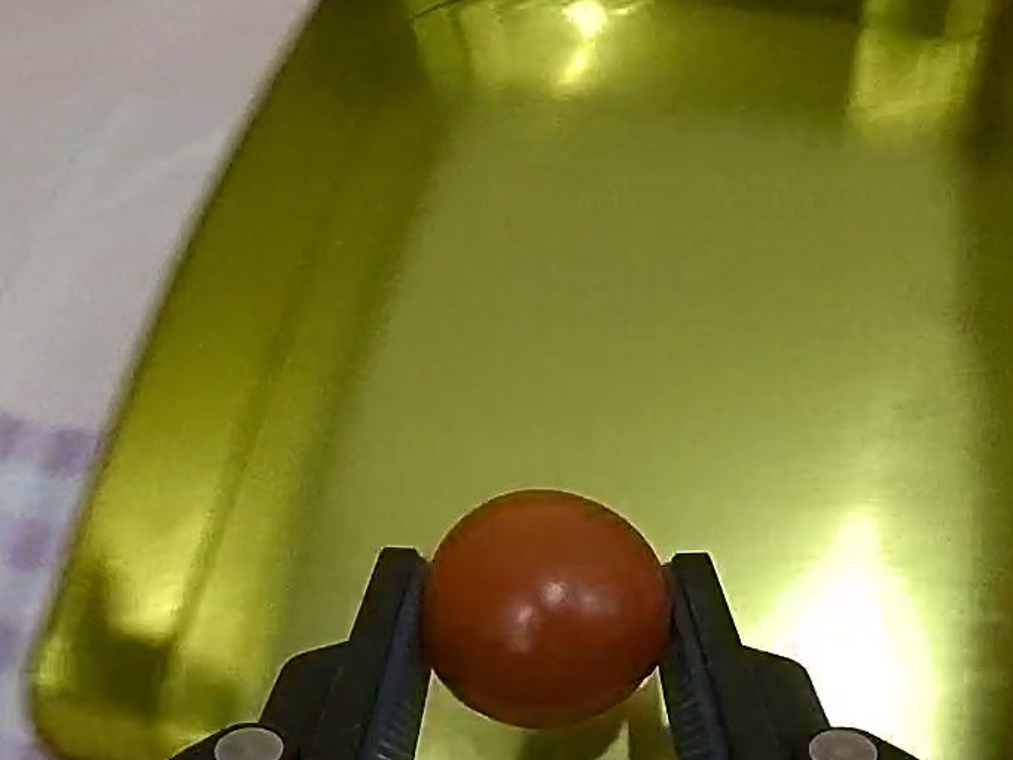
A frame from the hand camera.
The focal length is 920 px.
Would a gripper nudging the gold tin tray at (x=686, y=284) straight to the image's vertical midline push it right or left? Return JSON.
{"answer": "left"}
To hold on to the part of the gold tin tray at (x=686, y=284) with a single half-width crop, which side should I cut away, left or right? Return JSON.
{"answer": "left"}
